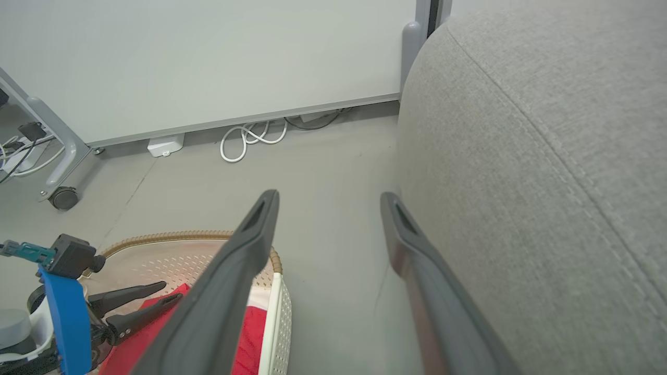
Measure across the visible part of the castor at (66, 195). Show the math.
Actual size ~ 6.7 cm
Edge pixels: (55, 207), (74, 188)
Size in pixels = sqrt((74 - 55)**2 + (207 - 188)**2) = 27 px
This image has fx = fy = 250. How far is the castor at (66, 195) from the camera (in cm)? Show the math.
Distance = focal length * actual size / size in pixels = 250 * 6.7 / 27 = 62.0 cm
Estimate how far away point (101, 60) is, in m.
0.547
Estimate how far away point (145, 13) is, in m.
0.486
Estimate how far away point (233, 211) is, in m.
0.569
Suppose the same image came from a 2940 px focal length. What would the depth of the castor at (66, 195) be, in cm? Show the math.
Distance = focal length * actual size / size in pixels = 2940 * 6.7 / 27 = 729.6 cm
